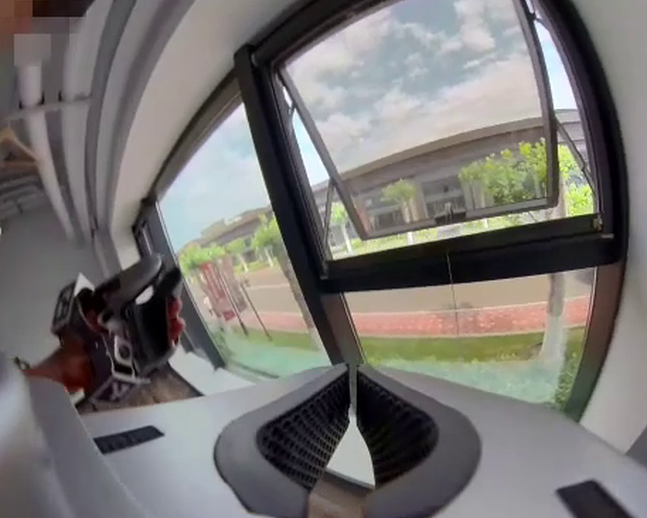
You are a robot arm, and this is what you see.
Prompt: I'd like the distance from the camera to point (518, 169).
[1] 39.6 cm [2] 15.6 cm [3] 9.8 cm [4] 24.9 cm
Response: [1]

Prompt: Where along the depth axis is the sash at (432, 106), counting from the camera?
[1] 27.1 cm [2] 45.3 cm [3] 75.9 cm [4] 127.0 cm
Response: [2]

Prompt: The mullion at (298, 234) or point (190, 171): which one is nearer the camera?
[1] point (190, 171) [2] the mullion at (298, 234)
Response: [2]

